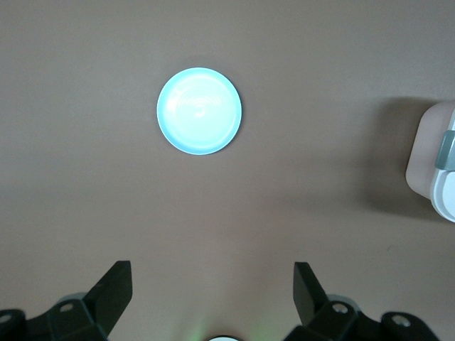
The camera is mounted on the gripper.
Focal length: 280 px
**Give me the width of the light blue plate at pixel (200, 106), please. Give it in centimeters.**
About 18.3cm.

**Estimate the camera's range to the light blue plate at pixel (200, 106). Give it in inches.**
I'd say 23.7in.

